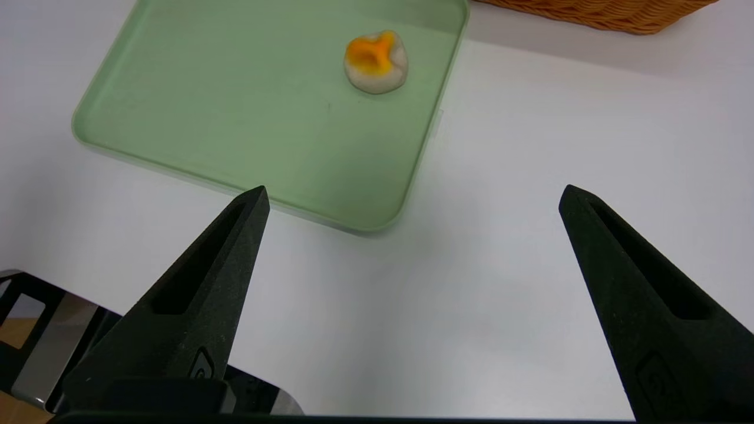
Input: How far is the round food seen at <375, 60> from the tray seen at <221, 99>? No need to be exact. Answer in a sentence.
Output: A straight line from the round food seen at <375, 60> to the tray seen at <221, 99> would be 0.18 meters long.
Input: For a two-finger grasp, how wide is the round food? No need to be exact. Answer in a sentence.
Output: From the image, the width of the round food is estimated at 0.06 meters.
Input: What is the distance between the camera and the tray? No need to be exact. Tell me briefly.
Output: The tray sits 0.40 meters from the camera.
